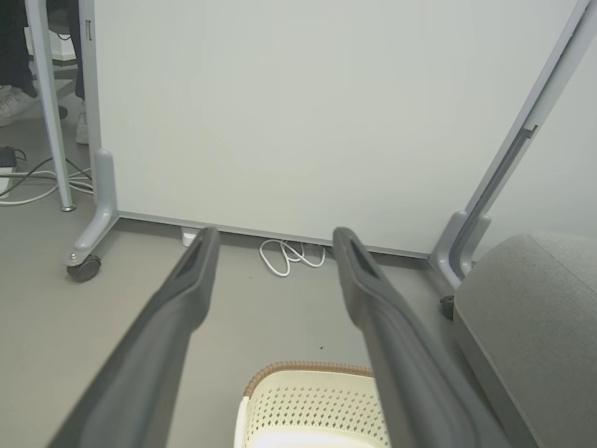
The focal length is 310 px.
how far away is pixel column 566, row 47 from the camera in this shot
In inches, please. 25.8 inches
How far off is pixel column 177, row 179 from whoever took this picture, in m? 0.741 meters
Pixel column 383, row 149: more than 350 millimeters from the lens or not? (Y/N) Y
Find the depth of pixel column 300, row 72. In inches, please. 24.9 inches
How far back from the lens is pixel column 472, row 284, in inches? 26.3 inches
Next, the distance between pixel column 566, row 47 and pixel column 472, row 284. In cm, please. 57.3 centimeters
